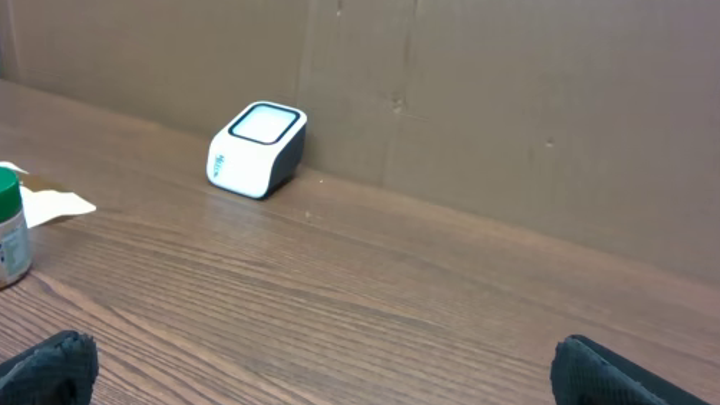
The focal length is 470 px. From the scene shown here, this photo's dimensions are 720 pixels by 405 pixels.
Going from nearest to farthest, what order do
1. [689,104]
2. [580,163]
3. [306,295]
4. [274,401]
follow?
[274,401] → [306,295] → [689,104] → [580,163]

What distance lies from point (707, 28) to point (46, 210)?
2.278ft

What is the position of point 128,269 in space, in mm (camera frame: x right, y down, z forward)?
(-209, 60, 409)

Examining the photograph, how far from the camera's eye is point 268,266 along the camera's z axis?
44.9 centimetres

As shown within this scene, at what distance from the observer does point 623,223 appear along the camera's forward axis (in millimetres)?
579

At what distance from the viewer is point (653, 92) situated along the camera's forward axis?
0.518m

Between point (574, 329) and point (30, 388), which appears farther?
point (574, 329)

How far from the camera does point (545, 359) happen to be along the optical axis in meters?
0.401

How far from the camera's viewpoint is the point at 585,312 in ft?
1.551

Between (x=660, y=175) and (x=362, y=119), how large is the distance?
364 mm

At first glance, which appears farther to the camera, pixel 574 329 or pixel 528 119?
pixel 528 119

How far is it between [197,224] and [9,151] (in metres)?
0.310

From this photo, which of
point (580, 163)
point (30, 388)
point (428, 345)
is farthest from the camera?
point (580, 163)

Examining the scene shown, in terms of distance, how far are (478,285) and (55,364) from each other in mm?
446

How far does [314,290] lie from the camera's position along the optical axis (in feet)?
1.410

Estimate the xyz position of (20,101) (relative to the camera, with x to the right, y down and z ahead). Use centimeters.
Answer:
(-58.4, -17.4, 75.5)

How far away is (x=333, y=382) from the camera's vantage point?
0.337m

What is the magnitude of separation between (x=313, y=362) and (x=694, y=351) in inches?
14.03

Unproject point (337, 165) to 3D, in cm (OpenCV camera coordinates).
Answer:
(-3.4, -5.4, 68.6)

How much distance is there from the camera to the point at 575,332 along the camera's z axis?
0.441 meters

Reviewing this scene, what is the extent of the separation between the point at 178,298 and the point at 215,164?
0.224 meters

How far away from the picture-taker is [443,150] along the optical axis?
2.042 feet
